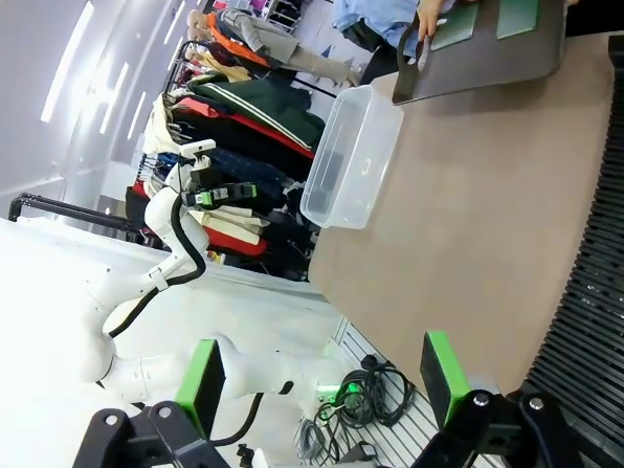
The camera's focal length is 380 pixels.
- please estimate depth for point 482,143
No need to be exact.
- 22 inches
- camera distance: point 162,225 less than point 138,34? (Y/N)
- Y
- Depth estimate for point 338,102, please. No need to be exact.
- 36 inches
